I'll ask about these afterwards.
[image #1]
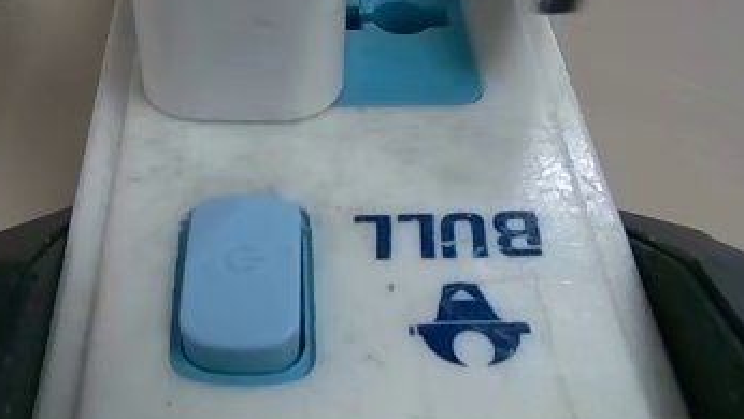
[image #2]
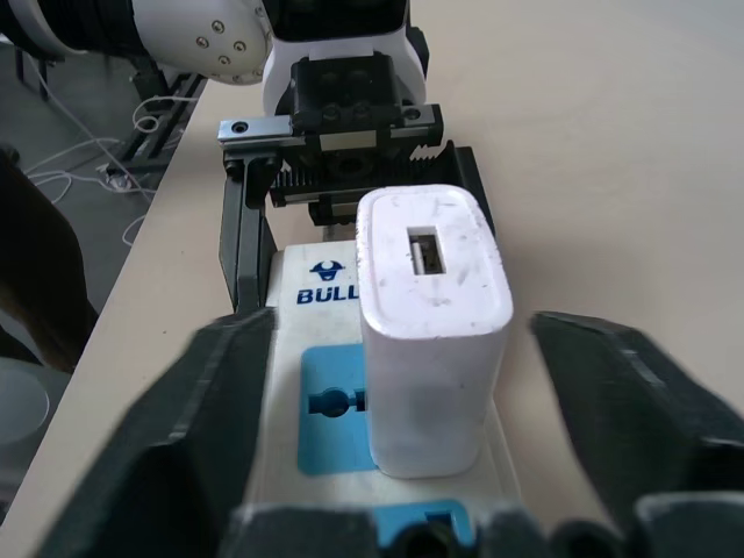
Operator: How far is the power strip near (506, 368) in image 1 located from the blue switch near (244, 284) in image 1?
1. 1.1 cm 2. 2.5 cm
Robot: 2.
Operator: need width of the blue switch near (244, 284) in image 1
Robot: 1.2 cm.
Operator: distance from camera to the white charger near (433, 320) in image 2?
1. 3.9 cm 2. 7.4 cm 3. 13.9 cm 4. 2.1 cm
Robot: 2.
